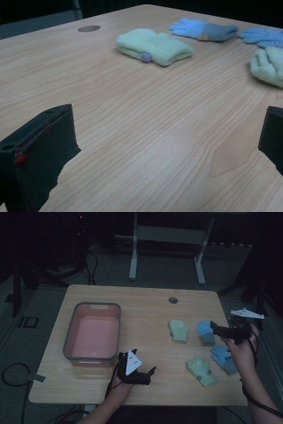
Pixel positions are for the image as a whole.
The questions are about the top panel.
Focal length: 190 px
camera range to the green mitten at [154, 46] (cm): 28
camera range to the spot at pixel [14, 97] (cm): 23
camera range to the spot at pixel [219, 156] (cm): 15
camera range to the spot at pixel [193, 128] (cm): 17
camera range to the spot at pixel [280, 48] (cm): 23
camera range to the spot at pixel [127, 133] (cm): 17
